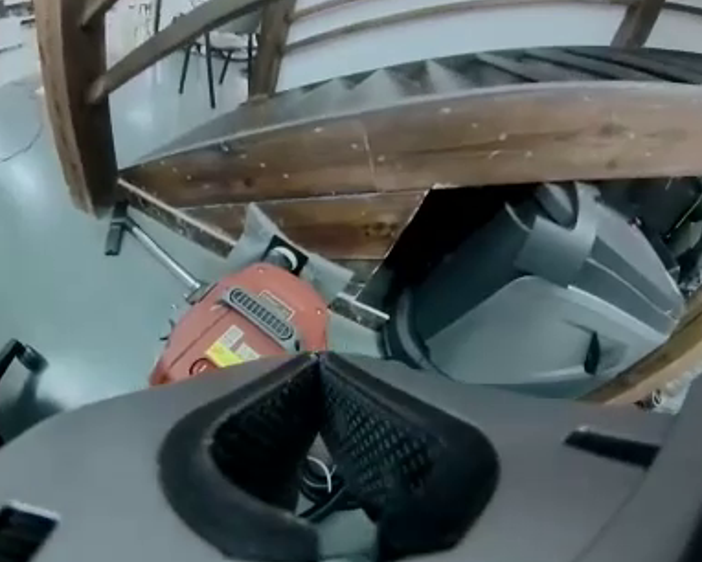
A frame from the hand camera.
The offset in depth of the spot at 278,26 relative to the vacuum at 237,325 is 904 millimetres.
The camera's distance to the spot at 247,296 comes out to 386 millimetres.
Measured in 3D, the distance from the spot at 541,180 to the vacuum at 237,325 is 644 millimetres.
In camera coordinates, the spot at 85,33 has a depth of 341 millimetres.
